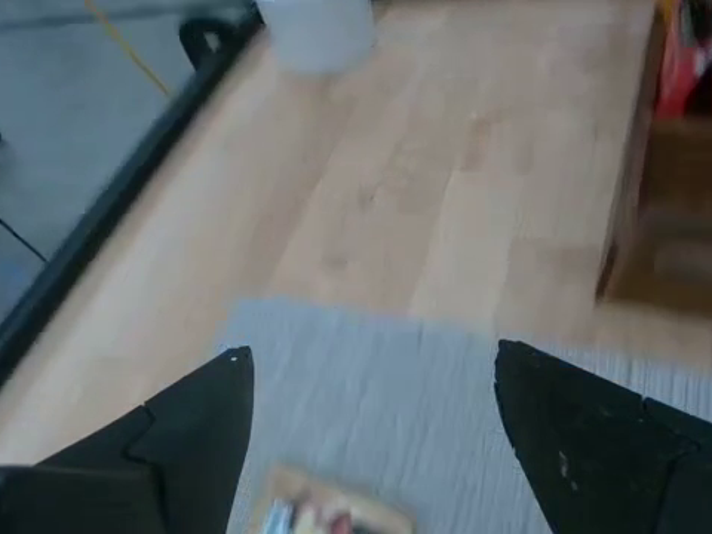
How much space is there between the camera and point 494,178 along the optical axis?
12.26 inches

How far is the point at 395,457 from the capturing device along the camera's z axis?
8.87 inches

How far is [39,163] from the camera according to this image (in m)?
2.12

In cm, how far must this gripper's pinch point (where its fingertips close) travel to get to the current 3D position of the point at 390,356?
14.9

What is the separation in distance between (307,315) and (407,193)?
0.11 metres

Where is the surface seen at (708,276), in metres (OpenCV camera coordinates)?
(0.144, 0.004, 0.204)

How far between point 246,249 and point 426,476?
0.19 metres

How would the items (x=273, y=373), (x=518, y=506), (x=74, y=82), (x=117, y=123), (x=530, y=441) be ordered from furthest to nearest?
(x=74, y=82), (x=117, y=123), (x=273, y=373), (x=518, y=506), (x=530, y=441)

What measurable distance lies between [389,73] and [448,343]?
0.25 meters

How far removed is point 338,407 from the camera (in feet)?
0.81

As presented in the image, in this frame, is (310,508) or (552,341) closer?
(310,508)

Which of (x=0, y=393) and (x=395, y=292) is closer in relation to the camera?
(x=395, y=292)

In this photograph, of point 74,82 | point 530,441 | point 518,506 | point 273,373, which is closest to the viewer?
point 530,441

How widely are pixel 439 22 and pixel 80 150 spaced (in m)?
2.15

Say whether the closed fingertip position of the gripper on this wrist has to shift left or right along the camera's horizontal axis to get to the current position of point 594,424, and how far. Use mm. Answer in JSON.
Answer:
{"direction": "right", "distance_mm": 32}

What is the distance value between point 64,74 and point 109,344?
297.0cm

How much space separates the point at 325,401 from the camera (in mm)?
250

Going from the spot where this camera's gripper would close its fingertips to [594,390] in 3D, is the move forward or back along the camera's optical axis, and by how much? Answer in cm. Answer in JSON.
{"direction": "back", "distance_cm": 3.0}

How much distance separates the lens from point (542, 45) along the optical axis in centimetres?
37.6

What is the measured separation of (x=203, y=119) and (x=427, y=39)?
0.21m

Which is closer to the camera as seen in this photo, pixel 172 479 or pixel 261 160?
pixel 172 479

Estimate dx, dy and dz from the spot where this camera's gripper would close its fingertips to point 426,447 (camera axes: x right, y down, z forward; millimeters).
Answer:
(29, 64, 115)

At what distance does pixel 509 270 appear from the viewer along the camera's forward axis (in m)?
0.27

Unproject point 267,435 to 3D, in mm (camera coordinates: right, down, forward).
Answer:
(-46, 87, 246)

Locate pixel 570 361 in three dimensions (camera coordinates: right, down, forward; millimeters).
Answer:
(101, 45, 234)

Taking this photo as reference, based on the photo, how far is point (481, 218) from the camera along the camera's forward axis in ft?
0.97

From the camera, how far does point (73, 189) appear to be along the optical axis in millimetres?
1934
